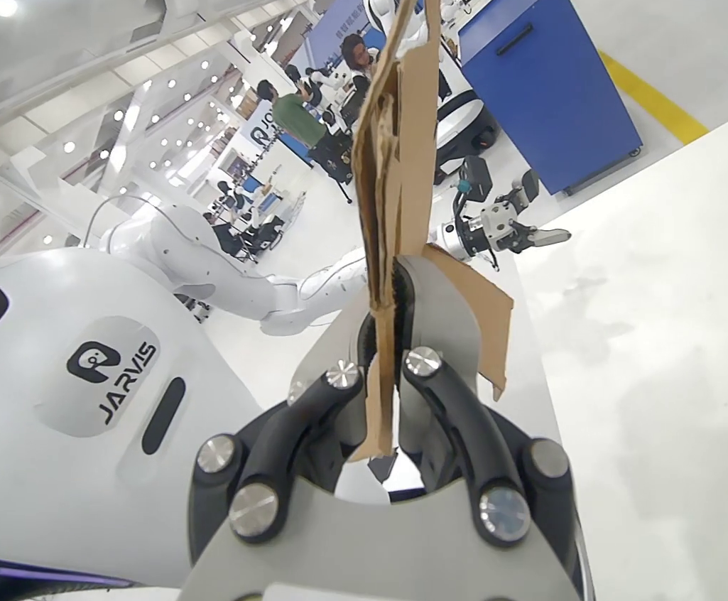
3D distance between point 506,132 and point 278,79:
5.16 m
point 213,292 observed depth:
0.55 m
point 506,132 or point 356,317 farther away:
point 506,132
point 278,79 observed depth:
5.26 m
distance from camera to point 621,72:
1.87 m
